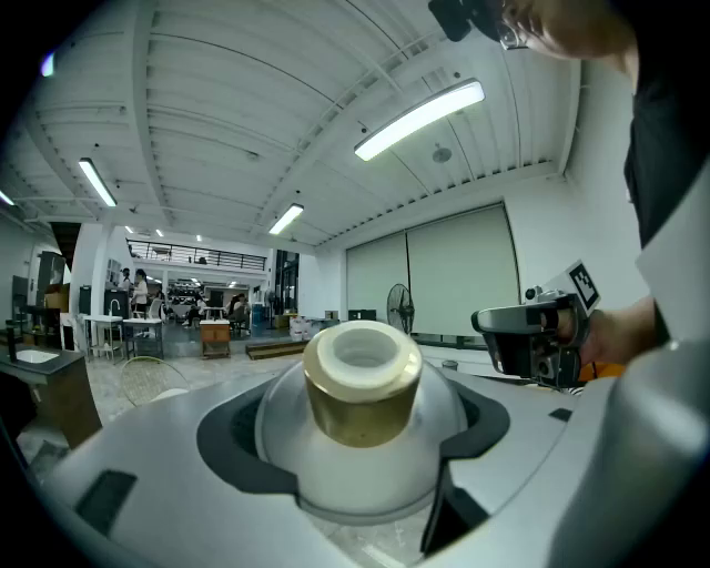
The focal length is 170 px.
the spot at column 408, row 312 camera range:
2.3m
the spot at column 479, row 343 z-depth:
2.3m
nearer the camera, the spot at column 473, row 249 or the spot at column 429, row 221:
the spot at column 473, row 249
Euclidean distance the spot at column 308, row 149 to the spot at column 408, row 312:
2.4m
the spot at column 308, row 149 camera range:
1.6m
